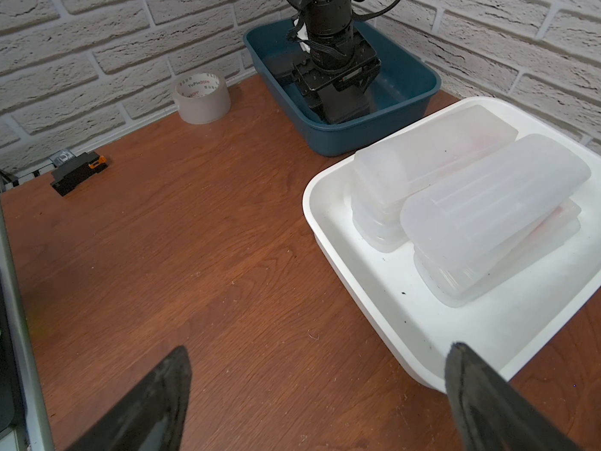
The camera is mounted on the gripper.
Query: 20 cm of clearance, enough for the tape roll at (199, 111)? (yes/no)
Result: Yes
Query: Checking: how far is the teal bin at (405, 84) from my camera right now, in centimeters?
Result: 53.4 cm
